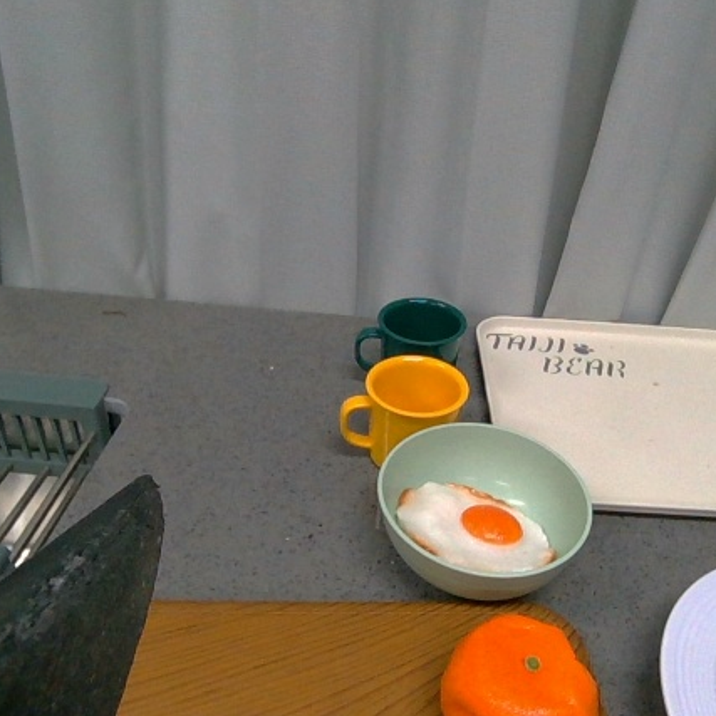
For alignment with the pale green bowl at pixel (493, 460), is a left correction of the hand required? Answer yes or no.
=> No
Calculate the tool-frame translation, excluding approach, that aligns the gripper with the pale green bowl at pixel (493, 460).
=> Right 0.074 m and down 0.218 m
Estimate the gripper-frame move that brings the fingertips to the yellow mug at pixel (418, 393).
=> Right 0.025 m, down 0.204 m and forward 0.367 m
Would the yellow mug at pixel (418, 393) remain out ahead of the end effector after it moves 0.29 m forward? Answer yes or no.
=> Yes
